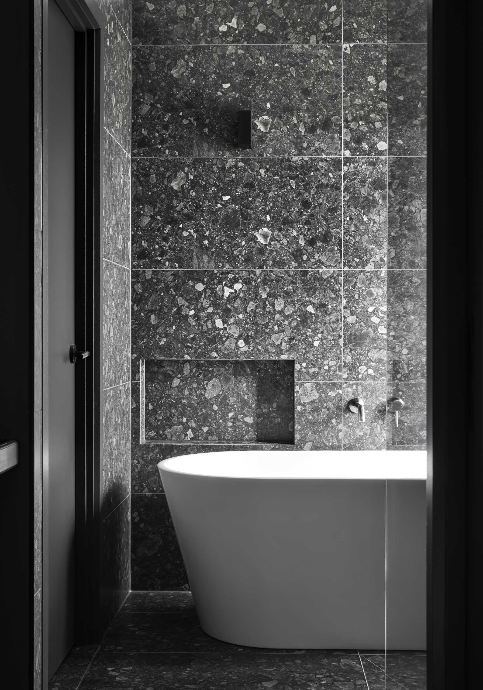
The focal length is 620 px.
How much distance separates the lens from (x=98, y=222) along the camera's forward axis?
254 centimetres

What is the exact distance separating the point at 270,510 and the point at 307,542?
190mm

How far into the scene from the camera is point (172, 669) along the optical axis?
2322mm

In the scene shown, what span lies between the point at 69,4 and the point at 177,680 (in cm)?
252

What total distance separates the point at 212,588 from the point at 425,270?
1.77 meters

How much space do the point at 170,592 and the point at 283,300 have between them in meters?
1.59

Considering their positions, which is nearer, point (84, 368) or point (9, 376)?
point (9, 376)

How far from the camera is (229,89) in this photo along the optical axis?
3.16 m

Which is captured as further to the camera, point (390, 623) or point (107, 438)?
point (107, 438)

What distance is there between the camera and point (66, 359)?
239 cm

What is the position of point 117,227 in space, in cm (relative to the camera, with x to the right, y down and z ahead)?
(-58, -55, 289)

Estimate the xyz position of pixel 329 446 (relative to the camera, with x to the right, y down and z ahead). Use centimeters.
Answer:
(45, 52, 314)

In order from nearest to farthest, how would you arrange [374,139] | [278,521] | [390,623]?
[390,623], [278,521], [374,139]

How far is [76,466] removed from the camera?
98.9 inches

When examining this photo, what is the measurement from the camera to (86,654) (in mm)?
2439

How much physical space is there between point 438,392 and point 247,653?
179 centimetres

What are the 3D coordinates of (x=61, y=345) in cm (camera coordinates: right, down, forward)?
(-68, 0, 233)

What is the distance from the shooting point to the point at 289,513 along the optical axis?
234cm

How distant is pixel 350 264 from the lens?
3.15 meters

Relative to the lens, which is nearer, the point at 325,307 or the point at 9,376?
the point at 9,376

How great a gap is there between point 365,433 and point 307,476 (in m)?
0.88

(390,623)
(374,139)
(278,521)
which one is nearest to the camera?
(390,623)

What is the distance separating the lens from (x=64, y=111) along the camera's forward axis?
93.0 inches
